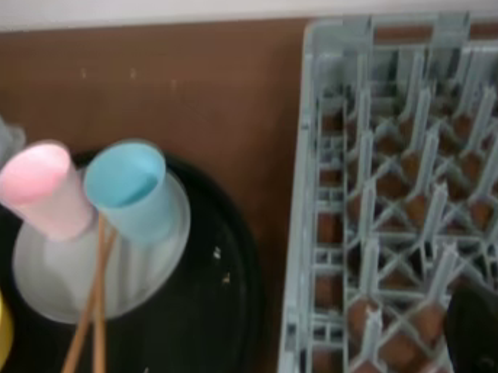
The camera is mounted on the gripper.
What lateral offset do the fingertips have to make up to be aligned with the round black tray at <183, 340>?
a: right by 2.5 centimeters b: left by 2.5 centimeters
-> b
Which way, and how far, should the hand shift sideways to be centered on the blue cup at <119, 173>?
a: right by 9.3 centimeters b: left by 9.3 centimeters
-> b
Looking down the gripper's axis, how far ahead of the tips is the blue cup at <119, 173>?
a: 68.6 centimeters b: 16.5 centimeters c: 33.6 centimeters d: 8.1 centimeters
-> c
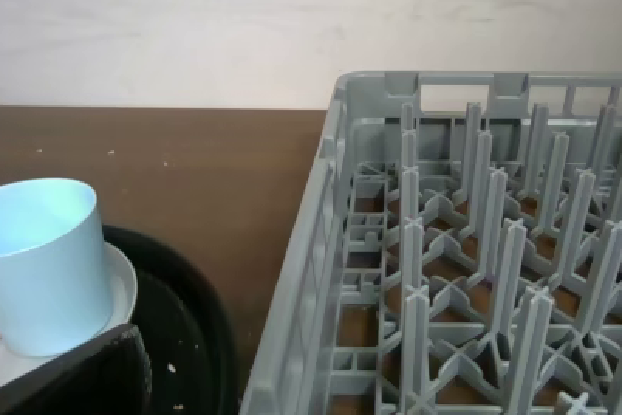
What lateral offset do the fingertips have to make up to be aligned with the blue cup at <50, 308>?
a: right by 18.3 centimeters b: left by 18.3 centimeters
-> b
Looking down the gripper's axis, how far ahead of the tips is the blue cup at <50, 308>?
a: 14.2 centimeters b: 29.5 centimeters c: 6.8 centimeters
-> a
